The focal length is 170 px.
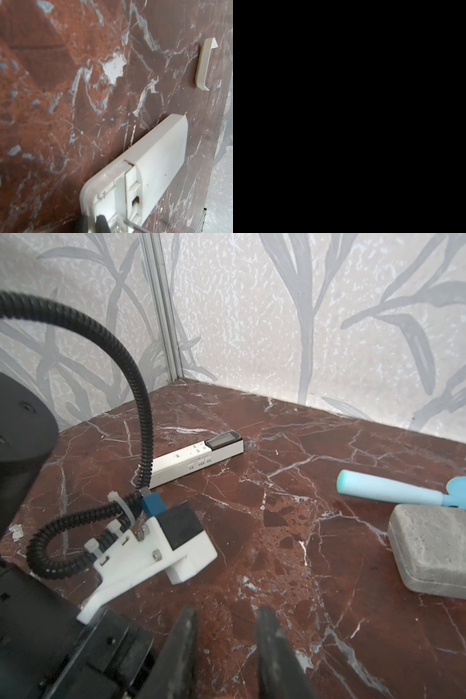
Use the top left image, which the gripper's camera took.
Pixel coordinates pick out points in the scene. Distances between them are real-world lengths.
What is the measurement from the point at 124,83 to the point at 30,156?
68mm

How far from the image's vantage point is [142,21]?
11.6cm

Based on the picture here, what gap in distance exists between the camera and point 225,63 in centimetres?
42.8

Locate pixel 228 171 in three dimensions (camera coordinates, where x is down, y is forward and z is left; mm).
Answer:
(169, 603, -351)

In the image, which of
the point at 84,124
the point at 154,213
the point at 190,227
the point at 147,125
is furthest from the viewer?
the point at 190,227

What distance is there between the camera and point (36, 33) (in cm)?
5.9

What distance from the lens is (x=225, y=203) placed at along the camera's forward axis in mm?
606

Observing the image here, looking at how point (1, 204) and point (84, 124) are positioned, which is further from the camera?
point (84, 124)

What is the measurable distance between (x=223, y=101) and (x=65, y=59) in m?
0.538

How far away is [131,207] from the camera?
11.0 centimetres

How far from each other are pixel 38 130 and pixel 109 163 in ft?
0.183

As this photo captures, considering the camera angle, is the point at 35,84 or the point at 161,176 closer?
the point at 35,84

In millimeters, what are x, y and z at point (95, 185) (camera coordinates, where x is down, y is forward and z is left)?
(35, 89, 12)

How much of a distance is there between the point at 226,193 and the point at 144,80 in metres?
0.635

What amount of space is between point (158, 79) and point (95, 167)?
0.089 metres

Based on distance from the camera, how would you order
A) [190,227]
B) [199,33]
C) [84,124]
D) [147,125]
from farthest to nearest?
[190,227], [199,33], [147,125], [84,124]

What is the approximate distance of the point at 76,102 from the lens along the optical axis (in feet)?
0.258

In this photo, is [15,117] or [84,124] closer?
[15,117]

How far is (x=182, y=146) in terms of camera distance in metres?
0.181

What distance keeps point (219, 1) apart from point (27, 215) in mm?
337

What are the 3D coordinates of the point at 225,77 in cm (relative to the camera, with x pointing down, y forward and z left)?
(-8.4, 45.6, -25.2)

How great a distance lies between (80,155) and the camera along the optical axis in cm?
8.5

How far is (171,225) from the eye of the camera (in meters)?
0.270
